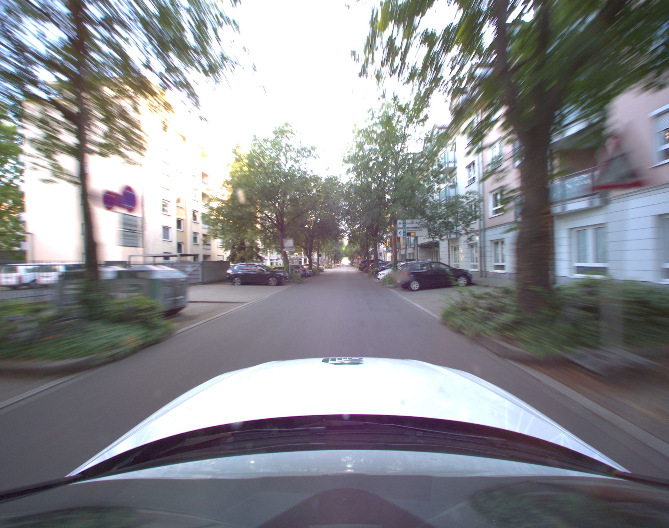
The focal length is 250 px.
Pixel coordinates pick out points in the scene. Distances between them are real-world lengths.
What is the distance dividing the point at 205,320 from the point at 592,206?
44.7ft

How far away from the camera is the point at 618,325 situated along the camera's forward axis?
383cm

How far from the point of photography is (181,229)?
29964 millimetres

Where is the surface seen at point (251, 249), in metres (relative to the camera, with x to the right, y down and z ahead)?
(-11.48, -1.65, 32.90)

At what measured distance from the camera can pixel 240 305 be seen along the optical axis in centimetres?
1023

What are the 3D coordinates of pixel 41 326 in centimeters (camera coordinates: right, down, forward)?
(-544, 114, 457)

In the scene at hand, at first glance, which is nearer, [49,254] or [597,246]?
[597,246]

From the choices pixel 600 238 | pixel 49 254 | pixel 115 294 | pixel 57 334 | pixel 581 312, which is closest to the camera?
pixel 581 312

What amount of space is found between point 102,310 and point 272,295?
26.7ft

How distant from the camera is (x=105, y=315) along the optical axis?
5.09 metres

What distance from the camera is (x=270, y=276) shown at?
741 inches

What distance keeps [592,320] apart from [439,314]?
10.9 ft

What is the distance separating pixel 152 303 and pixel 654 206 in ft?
45.9

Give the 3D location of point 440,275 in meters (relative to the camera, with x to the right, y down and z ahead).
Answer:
(5.28, 0.68, 13.03)

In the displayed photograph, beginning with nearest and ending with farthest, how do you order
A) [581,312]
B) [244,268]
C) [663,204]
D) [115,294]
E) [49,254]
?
[581,312], [115,294], [663,204], [244,268], [49,254]

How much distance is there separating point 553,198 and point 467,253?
16.2 meters

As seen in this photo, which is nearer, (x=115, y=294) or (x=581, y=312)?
(x=581, y=312)

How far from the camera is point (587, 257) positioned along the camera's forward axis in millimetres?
9786

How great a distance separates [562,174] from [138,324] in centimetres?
868

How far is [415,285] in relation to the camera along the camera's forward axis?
42.5 feet

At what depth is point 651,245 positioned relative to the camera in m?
7.52

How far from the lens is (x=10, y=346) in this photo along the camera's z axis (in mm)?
4293

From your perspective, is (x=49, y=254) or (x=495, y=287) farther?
(x=49, y=254)
